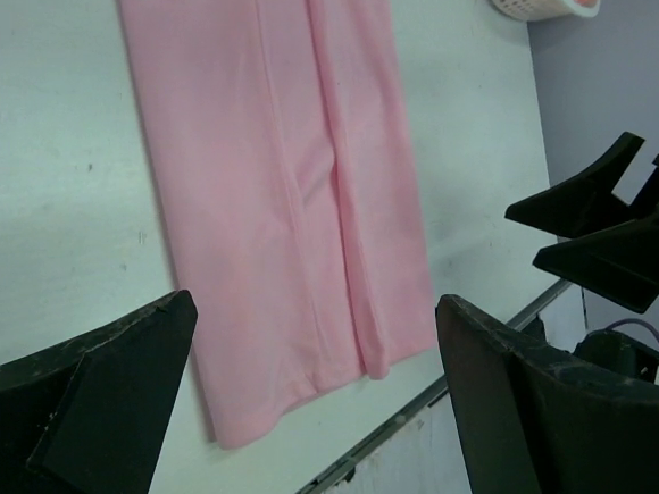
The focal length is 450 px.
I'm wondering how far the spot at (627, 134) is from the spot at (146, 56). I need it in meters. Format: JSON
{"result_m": 0.376}
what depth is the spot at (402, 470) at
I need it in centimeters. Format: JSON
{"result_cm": 40.1}
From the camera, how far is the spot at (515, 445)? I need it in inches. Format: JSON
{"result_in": 3.4}
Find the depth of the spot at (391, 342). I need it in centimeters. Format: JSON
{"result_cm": 38.6}
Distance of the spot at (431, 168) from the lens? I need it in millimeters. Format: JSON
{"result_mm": 466}
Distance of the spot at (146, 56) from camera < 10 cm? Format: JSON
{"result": false}
